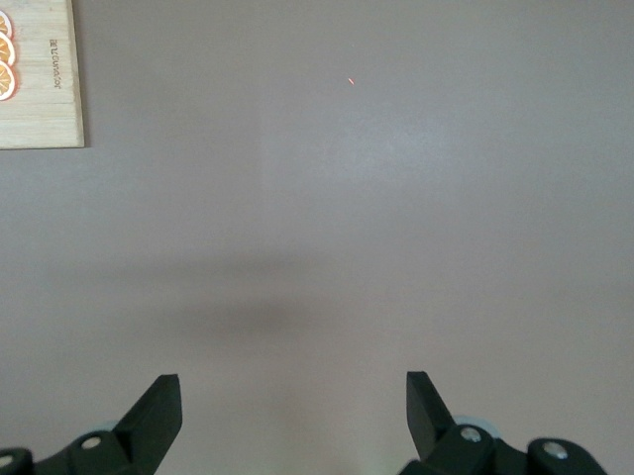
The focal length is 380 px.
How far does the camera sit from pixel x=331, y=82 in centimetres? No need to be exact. 58
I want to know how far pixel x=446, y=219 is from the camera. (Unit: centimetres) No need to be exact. 60
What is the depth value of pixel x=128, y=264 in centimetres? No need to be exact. 61
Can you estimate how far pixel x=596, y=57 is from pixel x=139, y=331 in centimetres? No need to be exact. 83
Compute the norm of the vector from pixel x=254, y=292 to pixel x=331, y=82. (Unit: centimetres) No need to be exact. 35
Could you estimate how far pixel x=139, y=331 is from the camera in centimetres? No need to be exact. 63
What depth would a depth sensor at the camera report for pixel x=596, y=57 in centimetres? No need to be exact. 57
